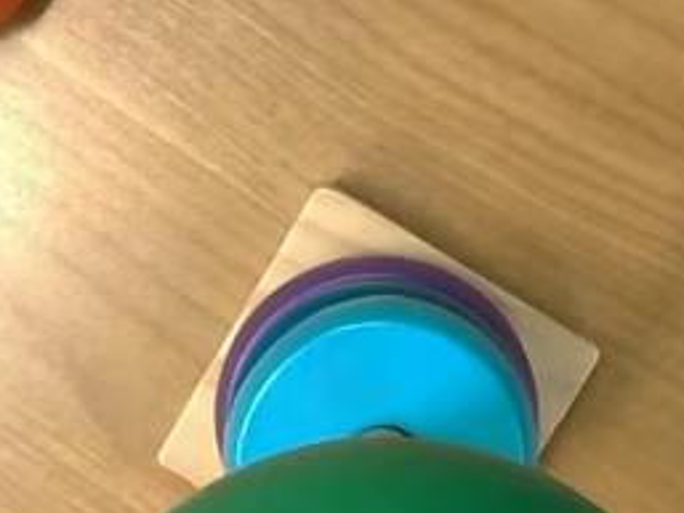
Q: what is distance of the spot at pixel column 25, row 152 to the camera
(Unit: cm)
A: The depth of the spot at pixel column 25, row 152 is 27.7cm.
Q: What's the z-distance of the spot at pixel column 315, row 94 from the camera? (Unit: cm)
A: The distance between the lens and the spot at pixel column 315, row 94 is 27.4cm.
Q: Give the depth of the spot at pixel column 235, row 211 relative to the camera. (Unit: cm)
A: The estimated depth of the spot at pixel column 235, row 211 from the camera is 27.7cm.
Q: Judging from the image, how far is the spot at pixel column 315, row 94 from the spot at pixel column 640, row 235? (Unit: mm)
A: The estimated distance from the spot at pixel column 640, row 235 to the spot at pixel column 315, row 94 is 94mm.
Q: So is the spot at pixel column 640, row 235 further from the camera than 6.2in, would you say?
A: Yes
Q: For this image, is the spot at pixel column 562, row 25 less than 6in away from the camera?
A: No
